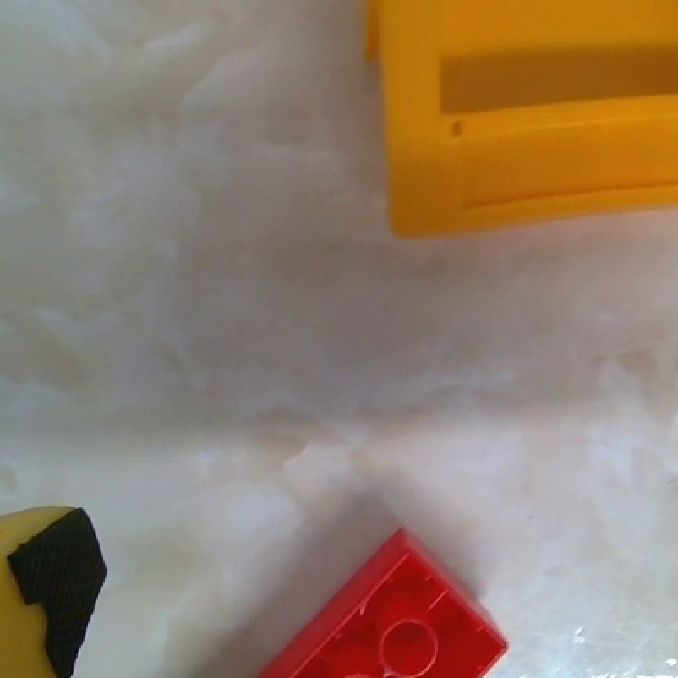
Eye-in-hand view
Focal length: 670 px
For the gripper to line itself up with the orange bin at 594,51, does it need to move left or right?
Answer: right
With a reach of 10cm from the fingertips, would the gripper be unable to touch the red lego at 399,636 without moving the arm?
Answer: no
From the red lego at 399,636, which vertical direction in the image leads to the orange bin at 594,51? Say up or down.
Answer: up
